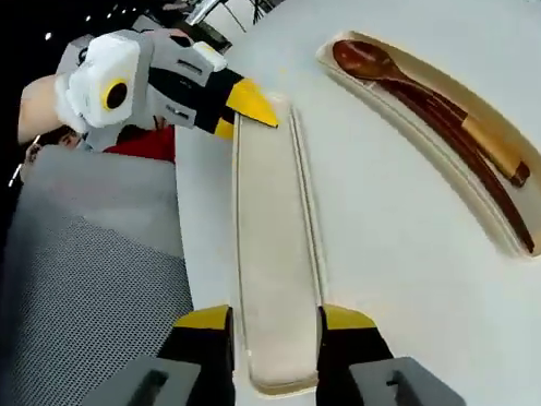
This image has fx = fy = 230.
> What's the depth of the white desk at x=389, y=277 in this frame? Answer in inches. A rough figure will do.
5 inches
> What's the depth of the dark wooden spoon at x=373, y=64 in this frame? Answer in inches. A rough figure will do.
6 inches
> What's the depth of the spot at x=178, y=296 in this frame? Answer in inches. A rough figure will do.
9 inches
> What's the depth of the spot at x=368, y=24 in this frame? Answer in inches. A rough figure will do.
8 inches
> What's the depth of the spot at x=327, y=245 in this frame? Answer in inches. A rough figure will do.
6 inches
